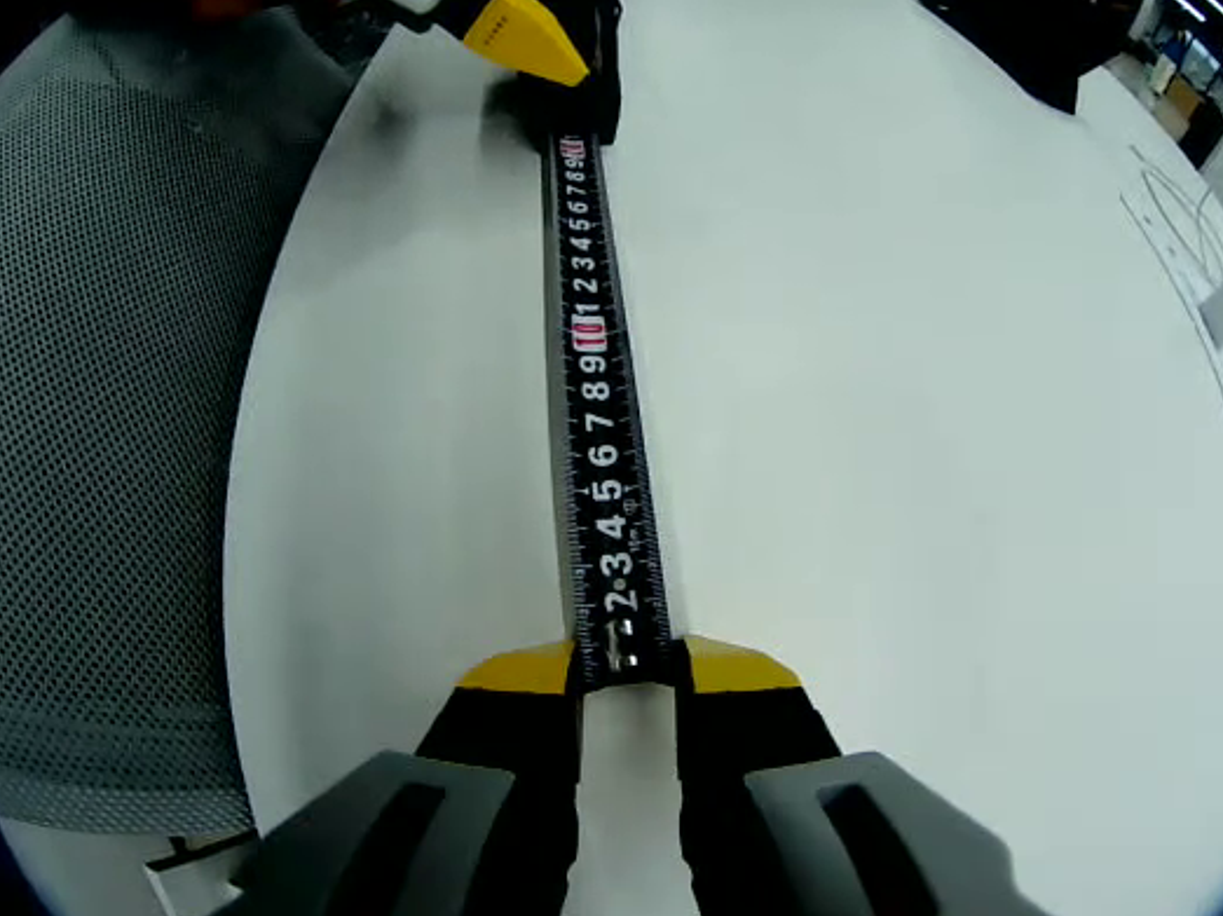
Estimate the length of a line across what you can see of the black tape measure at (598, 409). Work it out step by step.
Actual span: about 2.3 cm
Edges: (554, 415), (636, 404)
Span in pixels = sqrt((636 - 554)^2 + (415 - 404)^2) = 83 px
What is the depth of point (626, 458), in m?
0.136
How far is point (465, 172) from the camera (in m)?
0.205
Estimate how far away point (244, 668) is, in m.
0.119
